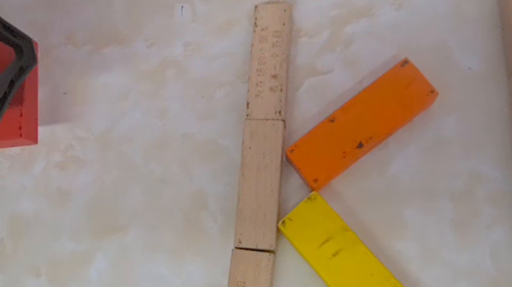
**If this picture were projected onto a screen, which side would the yellow block at (362, 283) be on for the audience in front: left or right?
[A] left
[B] right**
B

**To get the orange block at (391, 102) out of the picture by the shortest sideways route, do I slide it right or left?
[A] right
[B] left**
A

**If the image were cropped to keep only x < width / 2, would the yellow block at (362, 283) be cut out?
[A] no
[B] yes**
B

